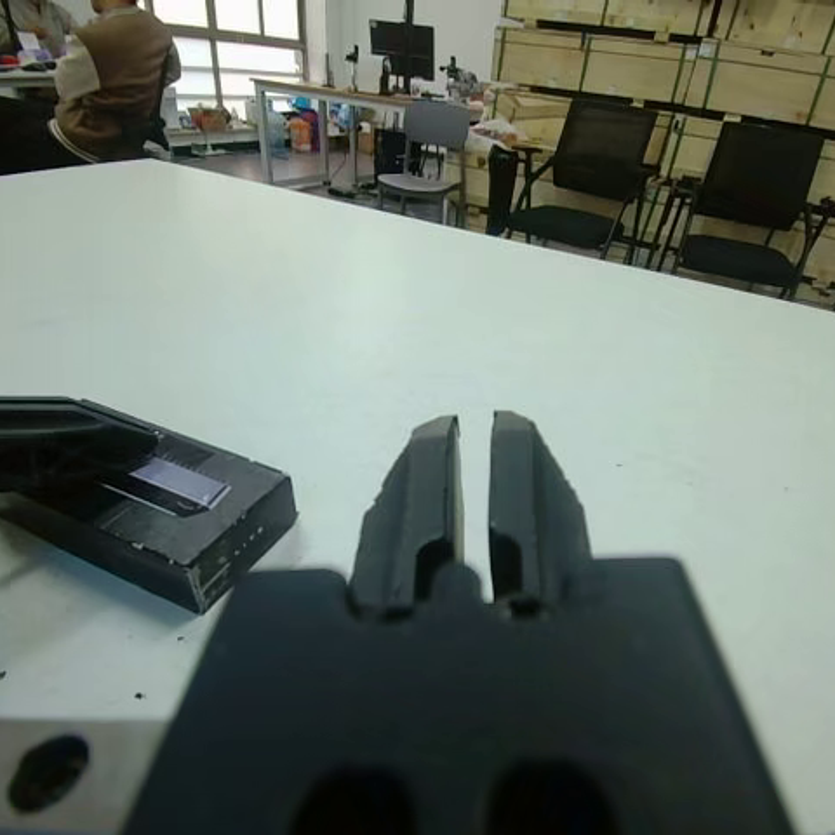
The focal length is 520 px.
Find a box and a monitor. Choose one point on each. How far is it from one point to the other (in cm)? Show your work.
Box: pixel (180, 526), depth ≈ 17.9 cm
Monitor: pixel (388, 35), depth ≈ 342.7 cm
Difference in the image plane ≈ 281.4 cm
Depth difference = 342.7 - 17.9 = 324.8 cm
Straight-line distance = sqrt(difference in the image plane^2 + depth difference^2) = sqrt(281.4^2 + 324.8^2) = 429.7 cm
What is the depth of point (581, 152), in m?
2.40
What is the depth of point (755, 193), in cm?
220.1
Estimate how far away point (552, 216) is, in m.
2.38
